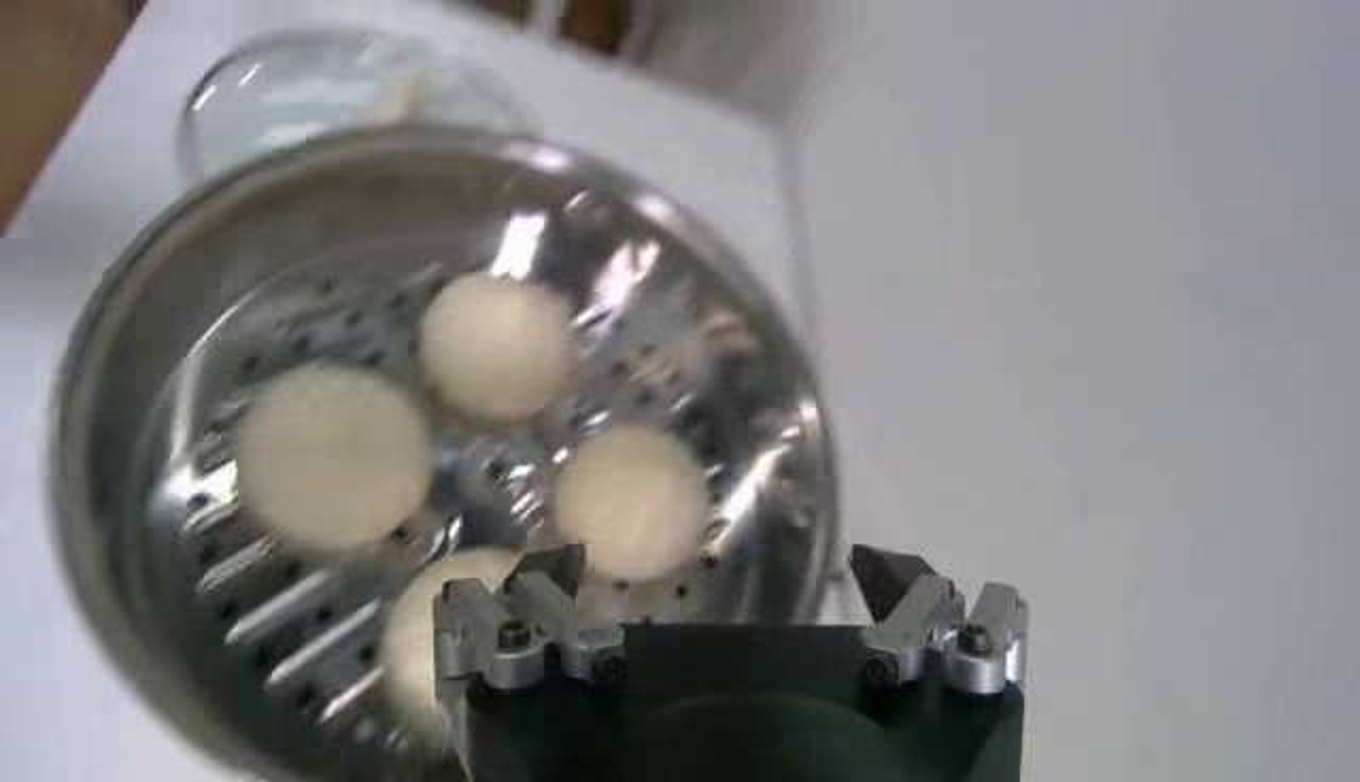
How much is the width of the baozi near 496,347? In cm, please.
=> Close to 7.2 cm.
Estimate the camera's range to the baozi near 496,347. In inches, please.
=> The baozi near 496,347 sits about 12.7 in away.
